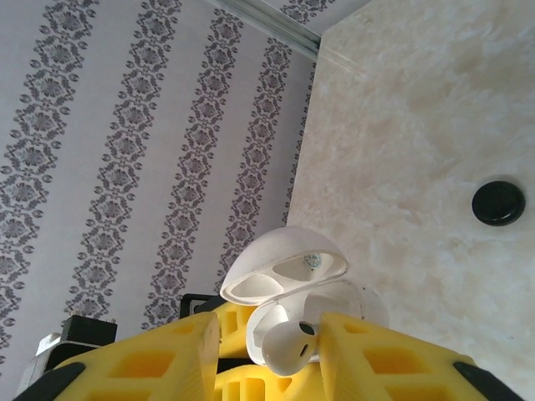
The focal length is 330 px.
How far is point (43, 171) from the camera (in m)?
0.543
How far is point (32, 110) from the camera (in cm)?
53.3
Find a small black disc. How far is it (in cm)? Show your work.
Position in the image: (498, 202)
Endpoints: (498, 180), (498, 225)
Apparent size = 225 - 180 = 45 px
True size ≈ 4.9 cm
Distance from the camera = focal length × true size / apparent size = 330 × 4.9 / 45 = 35.9 cm
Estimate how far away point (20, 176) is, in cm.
52.7
